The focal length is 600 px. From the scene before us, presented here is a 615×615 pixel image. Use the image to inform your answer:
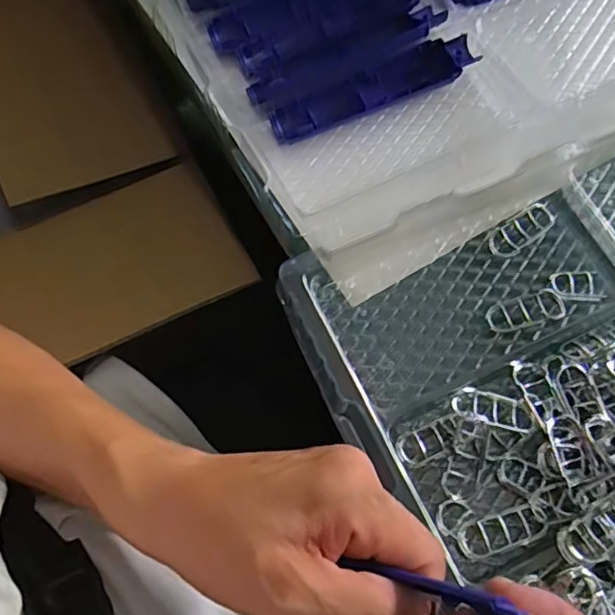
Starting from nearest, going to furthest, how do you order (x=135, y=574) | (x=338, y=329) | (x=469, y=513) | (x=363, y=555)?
(x=363, y=555) → (x=135, y=574) → (x=469, y=513) → (x=338, y=329)

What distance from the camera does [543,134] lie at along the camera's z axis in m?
0.45

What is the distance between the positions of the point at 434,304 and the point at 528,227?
0.296ft

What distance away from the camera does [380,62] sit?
0.47 metres

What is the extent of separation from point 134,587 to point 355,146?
0.33 metres

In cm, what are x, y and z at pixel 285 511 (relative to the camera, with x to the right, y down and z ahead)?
(-0.9, 8.2, 24.2)

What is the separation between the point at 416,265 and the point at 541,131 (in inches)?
5.62

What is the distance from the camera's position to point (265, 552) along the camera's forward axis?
0.766 feet

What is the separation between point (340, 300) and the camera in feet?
1.34

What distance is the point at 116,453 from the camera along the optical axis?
11.07 inches

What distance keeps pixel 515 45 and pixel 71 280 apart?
0.55 metres

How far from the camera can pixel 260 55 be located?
0.49 meters

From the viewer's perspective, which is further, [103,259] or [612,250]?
[103,259]

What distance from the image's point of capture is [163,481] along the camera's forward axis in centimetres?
26.9

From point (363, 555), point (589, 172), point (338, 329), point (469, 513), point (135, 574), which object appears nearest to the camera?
point (363, 555)

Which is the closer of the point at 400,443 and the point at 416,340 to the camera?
the point at 400,443

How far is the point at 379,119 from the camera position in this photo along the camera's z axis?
1.545 feet

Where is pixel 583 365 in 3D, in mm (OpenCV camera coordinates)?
(174, 36, 378)

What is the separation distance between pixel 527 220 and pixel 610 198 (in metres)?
0.07

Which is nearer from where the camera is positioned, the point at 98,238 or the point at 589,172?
the point at 589,172

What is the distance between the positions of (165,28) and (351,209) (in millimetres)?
236

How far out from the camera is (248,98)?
0.48m

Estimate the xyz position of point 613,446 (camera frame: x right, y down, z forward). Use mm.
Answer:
(181, 82, 356)
